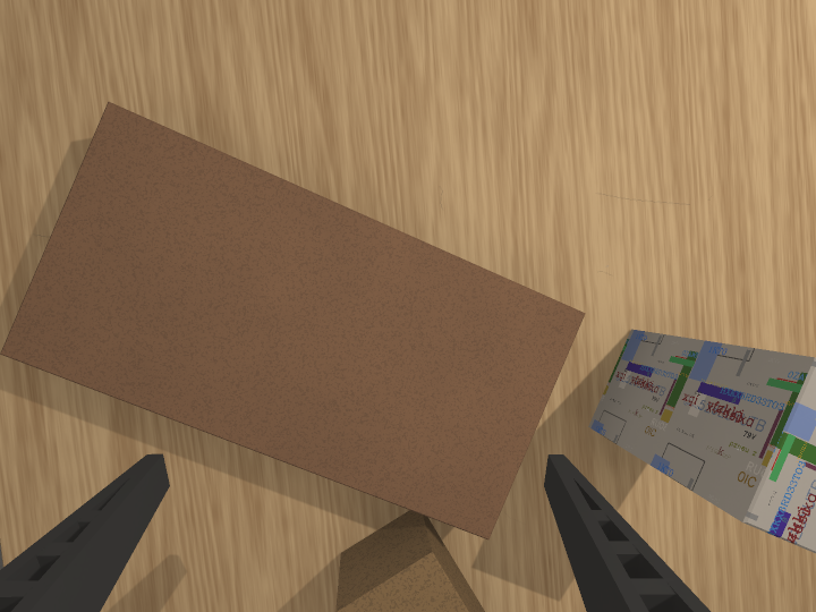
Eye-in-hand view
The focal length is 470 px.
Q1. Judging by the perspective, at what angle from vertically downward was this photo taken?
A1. 6 degrees

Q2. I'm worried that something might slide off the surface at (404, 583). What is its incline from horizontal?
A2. 0 degrees

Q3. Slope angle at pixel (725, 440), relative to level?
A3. 90 degrees

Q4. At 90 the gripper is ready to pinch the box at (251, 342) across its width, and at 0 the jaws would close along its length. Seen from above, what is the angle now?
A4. 23 degrees

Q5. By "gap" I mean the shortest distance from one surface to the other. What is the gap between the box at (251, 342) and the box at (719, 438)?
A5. 46 millimetres

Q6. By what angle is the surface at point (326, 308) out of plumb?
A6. 90 degrees

